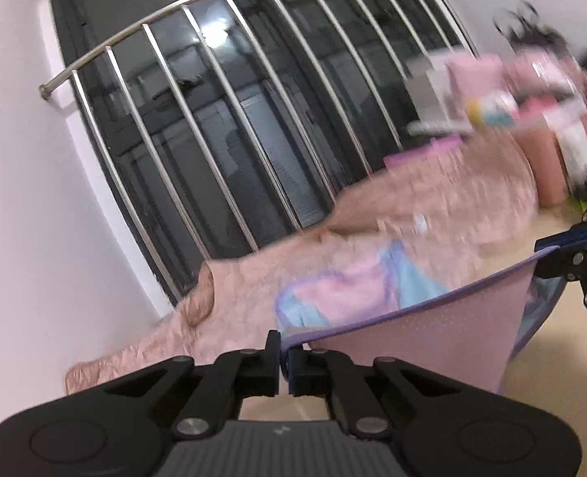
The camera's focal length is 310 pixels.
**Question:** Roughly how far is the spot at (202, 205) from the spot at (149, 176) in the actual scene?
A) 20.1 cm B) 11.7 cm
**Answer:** A) 20.1 cm

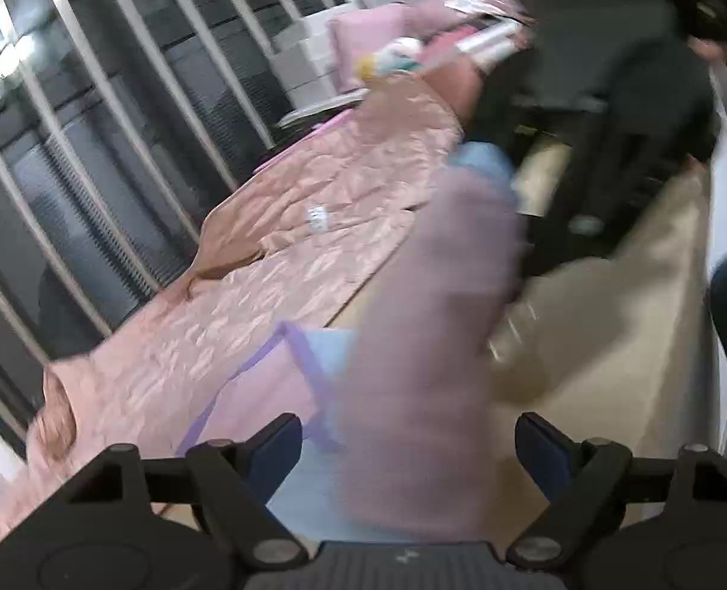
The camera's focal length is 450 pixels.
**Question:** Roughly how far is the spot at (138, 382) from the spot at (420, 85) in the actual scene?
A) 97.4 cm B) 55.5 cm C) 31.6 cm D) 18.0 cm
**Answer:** B) 55.5 cm

